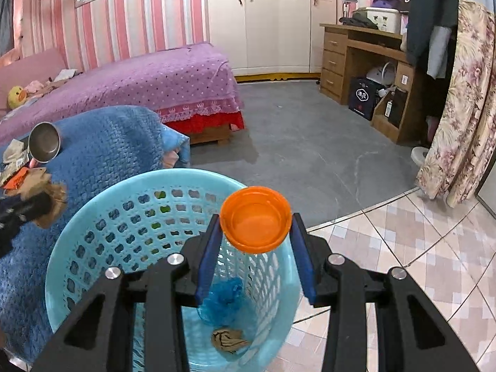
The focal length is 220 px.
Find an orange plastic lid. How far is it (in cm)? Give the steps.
Position in the image: (255, 223)
Edges: (226, 236), (287, 201)
Apparent size = sqrt((287 - 226)^2 + (236 - 201)^2) = 70 px
Actual size: about 3.8 cm
Distance = focal length * actual size / apparent size = 220 * 3.8 / 70 = 11.9 cm
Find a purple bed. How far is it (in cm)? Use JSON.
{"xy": [142, 80], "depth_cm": 90.4}
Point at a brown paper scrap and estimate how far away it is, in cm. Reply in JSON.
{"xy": [227, 340], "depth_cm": 23.5}
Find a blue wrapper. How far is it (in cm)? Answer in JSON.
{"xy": [224, 297], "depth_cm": 28.6}
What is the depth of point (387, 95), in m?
1.346
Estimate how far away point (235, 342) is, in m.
0.234
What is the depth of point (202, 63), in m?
0.972
